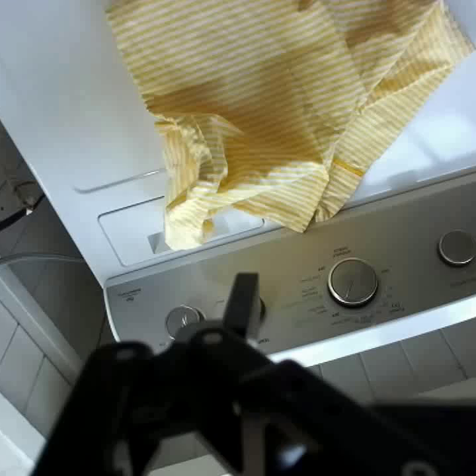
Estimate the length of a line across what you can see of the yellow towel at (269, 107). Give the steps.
Real size ≈ 36.7 cm
Endpoints: (157, 124), (439, 82)
Size in the image = √((439 - 157)² + (124 - 82)²) = 285 px
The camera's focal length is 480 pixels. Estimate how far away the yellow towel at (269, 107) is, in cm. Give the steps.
Depth = focal length · real size / size in the image = 480 · 36.7 / 285 = 61.8 cm
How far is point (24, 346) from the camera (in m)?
0.838
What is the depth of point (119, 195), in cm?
66.7
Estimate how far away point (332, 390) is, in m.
0.091
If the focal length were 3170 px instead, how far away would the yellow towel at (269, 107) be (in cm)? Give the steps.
Depth = focal length · real size / size in the image = 3170 · 36.7 / 285 = 408.2 cm
